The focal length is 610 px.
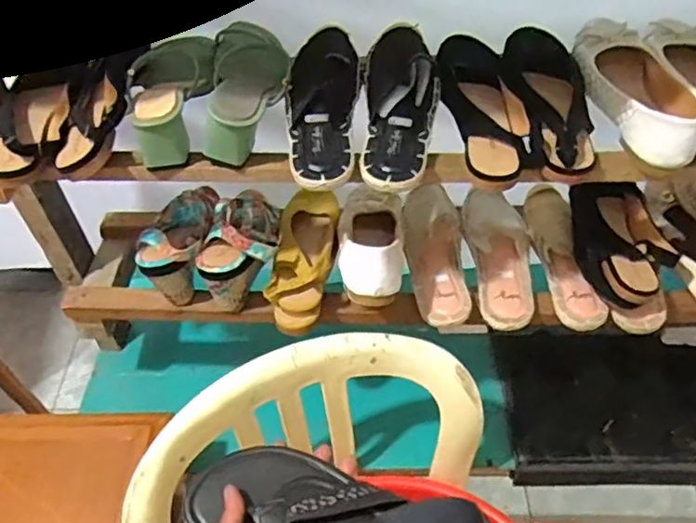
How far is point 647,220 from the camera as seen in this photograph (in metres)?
0.81

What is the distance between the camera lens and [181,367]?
100.7cm

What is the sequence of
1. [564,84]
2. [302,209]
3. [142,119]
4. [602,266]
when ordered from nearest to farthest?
[142,119]
[564,84]
[602,266]
[302,209]

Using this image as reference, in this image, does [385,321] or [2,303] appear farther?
[2,303]

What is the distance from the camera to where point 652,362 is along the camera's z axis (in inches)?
37.78

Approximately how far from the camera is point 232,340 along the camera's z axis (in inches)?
40.13

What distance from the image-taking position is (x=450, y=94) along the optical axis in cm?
69.0

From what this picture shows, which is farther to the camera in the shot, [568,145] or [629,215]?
[629,215]

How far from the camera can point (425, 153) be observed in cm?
63.7

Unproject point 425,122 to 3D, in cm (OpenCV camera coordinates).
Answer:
(8.2, -14.8, 65.5)

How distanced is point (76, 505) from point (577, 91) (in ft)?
2.40

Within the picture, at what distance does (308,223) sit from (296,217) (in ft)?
0.06

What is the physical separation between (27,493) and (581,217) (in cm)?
76.1

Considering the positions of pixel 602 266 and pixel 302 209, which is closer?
pixel 602 266

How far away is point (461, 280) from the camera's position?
2.643 ft

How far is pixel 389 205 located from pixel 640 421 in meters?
0.51

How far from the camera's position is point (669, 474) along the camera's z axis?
2.874ft

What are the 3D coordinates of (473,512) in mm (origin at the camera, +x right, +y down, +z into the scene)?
(99, 198, 485)

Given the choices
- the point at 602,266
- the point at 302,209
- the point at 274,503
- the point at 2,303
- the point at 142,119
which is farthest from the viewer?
the point at 2,303

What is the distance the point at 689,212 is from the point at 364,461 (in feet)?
1.84

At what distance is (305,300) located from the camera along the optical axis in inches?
29.95

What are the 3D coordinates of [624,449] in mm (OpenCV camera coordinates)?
(418, 283, 927)

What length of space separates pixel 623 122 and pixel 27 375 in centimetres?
177.4
